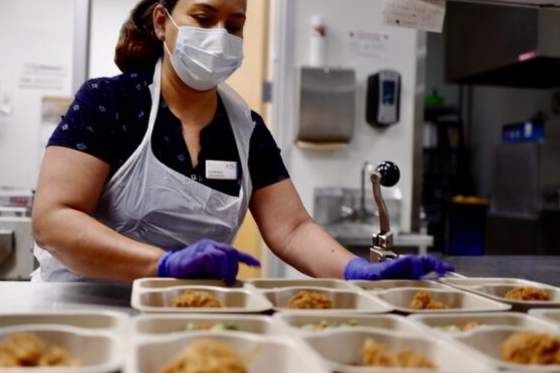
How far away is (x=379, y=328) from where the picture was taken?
114 centimetres

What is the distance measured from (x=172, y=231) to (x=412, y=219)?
249cm

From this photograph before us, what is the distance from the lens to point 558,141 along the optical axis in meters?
5.97

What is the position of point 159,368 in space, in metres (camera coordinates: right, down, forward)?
(-0.19, 0.29, 0.91)

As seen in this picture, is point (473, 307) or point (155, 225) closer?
point (473, 307)

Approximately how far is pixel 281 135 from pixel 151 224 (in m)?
2.13

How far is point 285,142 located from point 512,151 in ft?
11.4

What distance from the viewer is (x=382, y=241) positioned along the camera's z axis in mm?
1700

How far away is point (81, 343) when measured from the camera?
958 millimetres

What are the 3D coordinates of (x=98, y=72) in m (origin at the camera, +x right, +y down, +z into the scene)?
(-1.82, -1.14, 5.65)

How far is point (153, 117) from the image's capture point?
1772 millimetres

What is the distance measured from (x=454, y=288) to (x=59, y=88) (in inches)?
200

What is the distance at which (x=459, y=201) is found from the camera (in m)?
7.02

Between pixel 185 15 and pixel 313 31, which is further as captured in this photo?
pixel 313 31

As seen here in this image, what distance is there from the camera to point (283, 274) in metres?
3.84

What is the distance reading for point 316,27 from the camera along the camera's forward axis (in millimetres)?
3691

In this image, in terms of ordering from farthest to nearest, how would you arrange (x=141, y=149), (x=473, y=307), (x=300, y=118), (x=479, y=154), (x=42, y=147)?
1. (x=479, y=154)
2. (x=42, y=147)
3. (x=300, y=118)
4. (x=141, y=149)
5. (x=473, y=307)

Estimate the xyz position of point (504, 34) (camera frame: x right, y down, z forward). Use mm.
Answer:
(1830, -1245, 4876)

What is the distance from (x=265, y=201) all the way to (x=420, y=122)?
87.9 inches

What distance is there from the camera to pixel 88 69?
3.72 meters

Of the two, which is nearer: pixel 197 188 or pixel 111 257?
pixel 111 257

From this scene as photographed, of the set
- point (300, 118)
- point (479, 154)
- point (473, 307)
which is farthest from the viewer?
point (479, 154)

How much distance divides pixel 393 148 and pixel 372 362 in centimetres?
303
